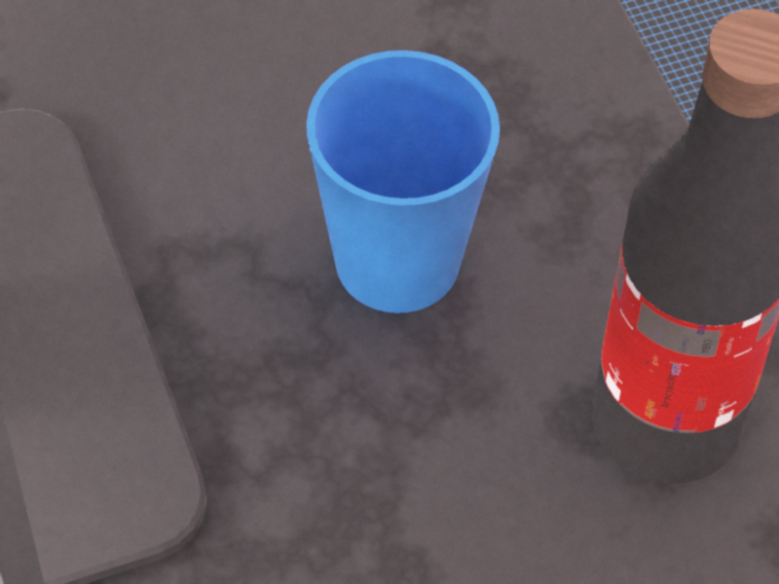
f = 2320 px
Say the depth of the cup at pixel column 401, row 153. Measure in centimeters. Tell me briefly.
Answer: The depth is 93.4 cm.
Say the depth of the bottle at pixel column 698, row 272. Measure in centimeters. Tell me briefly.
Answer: The depth is 77.8 cm.
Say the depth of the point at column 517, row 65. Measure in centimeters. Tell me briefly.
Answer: The depth is 100.7 cm.
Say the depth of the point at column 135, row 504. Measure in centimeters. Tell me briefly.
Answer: The depth is 87.6 cm.
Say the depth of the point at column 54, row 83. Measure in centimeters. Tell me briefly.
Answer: The depth is 99.7 cm.
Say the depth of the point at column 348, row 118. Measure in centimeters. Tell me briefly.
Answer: The depth is 90.6 cm.
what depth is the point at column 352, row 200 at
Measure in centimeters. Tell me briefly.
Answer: The point at column 352, row 200 sits about 86.2 cm away.
